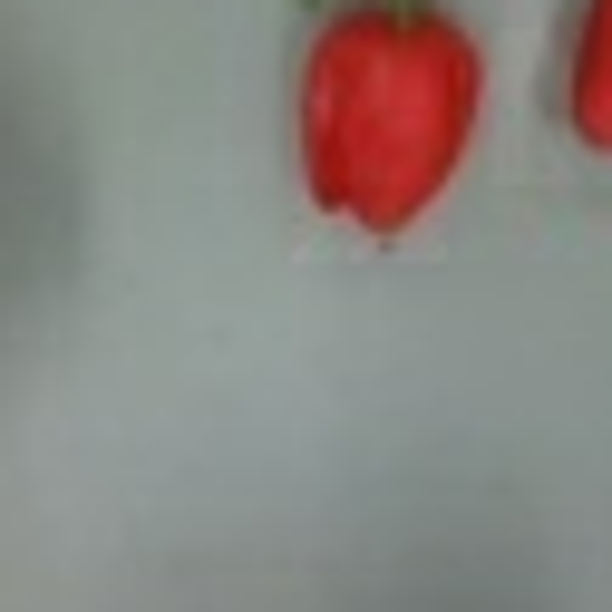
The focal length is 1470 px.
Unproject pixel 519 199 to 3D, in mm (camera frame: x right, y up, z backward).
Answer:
(46, 23, -316)

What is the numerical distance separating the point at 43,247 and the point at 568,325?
0.387 ft

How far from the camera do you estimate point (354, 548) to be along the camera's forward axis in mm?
362

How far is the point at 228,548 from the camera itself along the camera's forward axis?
366 mm

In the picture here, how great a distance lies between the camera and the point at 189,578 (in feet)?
1.216

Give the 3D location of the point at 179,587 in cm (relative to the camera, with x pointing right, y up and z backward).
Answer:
(-3.1, -7.0, -37.2)

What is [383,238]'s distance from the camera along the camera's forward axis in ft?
1.062

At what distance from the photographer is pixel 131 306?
1.107 feet

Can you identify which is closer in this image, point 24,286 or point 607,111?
point 607,111

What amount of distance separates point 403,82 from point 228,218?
64mm

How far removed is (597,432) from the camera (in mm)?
341

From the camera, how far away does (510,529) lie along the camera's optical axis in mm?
356

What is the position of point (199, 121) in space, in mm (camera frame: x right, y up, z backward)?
(-22, 39, -316)

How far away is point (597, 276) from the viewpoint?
1.060 ft

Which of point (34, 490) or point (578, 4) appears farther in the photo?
point (34, 490)

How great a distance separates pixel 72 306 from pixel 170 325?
2.2cm

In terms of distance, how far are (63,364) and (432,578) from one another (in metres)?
0.104

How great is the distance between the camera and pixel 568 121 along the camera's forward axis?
307 millimetres

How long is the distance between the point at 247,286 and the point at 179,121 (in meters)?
0.041

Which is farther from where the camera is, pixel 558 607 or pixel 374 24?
pixel 558 607

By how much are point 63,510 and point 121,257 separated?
7.0 centimetres
